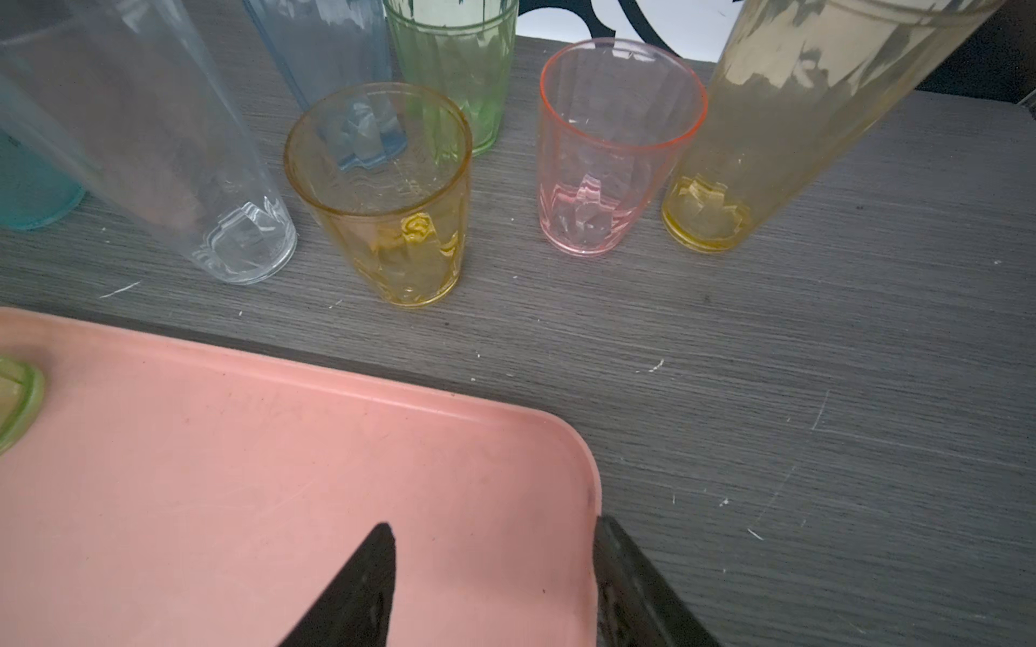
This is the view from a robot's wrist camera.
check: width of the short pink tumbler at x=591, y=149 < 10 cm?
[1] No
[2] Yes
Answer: [2] Yes
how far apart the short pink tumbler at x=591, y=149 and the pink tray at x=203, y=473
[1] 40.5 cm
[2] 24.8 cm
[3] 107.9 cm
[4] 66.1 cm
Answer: [2] 24.8 cm
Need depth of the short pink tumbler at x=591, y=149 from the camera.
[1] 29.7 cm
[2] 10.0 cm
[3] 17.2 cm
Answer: [3] 17.2 cm
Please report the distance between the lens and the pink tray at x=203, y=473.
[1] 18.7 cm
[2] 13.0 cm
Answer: [1] 18.7 cm
